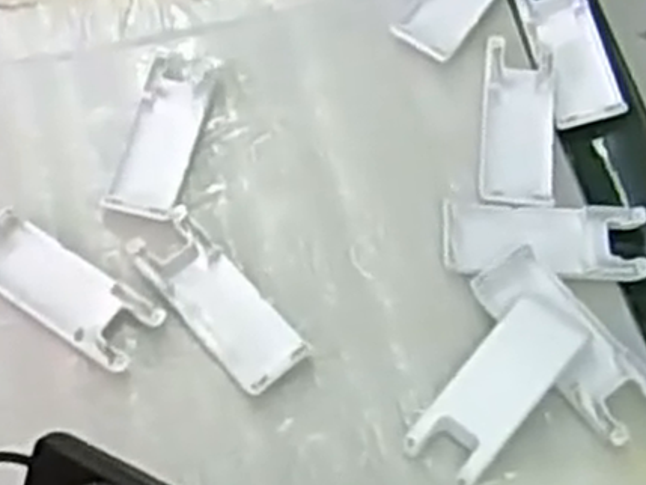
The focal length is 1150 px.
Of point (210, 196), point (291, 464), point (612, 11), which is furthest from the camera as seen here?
point (612, 11)

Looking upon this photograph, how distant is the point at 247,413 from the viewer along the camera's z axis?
1.864 ft

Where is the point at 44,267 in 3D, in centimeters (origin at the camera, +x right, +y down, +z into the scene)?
(-14.4, 1.3, 58.7)

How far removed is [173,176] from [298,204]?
6.9 centimetres

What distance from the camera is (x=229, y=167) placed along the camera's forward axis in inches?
24.63

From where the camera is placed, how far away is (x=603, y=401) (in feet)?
1.855

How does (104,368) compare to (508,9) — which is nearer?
(104,368)

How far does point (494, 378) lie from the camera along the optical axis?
57.2cm

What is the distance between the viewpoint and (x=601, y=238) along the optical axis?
0.612 meters

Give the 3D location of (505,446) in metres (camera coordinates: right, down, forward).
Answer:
(0.086, 0.097, 0.558)

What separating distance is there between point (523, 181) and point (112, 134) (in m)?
0.226

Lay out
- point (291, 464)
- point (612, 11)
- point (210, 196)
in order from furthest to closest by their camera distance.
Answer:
point (612, 11), point (210, 196), point (291, 464)

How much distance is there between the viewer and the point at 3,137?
624mm

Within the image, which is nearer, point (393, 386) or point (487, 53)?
point (393, 386)

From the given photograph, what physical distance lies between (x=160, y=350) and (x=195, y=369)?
0.020 m

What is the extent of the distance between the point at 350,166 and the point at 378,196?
0.078 feet

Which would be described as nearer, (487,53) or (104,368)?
(104,368)

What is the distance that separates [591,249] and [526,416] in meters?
0.100

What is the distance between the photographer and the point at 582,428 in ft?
1.842

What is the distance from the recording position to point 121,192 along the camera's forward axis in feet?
1.988

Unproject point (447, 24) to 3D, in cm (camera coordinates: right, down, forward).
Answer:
(7.3, -12.6, 66.5)

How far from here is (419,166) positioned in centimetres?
62.4

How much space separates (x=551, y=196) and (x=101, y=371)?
0.832ft
